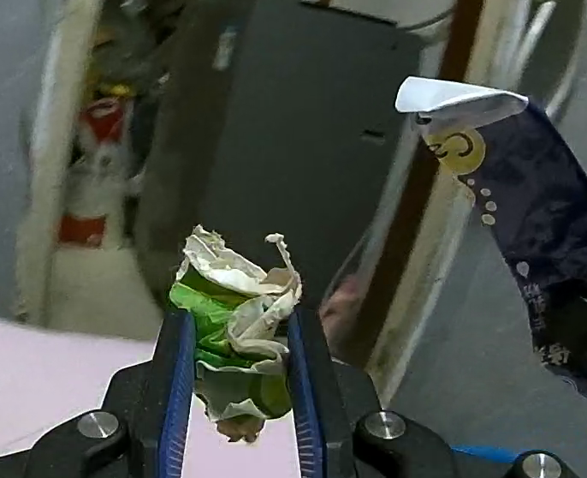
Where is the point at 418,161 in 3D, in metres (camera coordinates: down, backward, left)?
(-0.154, -1.045, -0.256)

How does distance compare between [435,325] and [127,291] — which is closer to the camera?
[435,325]

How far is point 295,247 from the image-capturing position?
1310 mm

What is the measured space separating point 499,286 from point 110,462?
3.354ft

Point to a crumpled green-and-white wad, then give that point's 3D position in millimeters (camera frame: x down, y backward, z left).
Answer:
(238,312), at (16, -117, 12)

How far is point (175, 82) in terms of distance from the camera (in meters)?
1.394

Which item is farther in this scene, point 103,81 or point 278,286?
point 103,81

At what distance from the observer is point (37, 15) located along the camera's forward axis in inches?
22.28

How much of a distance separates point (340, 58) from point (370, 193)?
36.2cm

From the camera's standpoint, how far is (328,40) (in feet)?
3.701

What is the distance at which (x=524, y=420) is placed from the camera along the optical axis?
888mm

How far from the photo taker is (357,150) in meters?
1.284

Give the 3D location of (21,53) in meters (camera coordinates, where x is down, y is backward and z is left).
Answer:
(-0.234, -0.576, 0.345)

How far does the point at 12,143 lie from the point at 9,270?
0.624 ft

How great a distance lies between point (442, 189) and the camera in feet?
3.222

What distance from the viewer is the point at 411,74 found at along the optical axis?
4.199 ft

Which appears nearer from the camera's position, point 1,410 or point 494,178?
point 494,178

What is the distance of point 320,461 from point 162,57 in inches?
63.85
